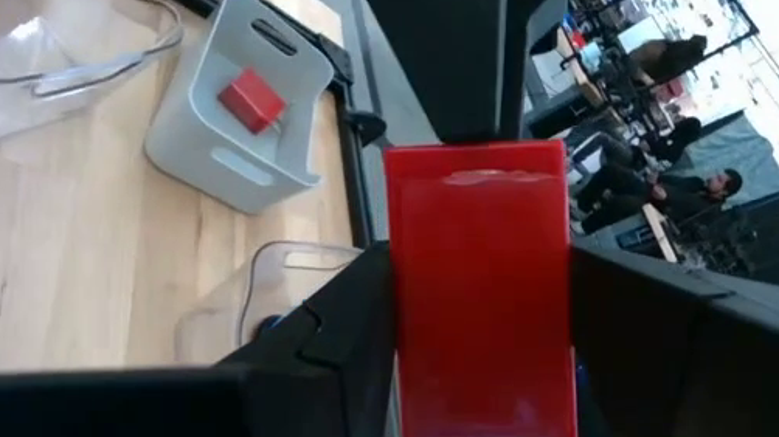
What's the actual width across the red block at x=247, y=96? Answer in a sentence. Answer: The physical width of the red block at x=247, y=96 comes out to 2.2 inches.
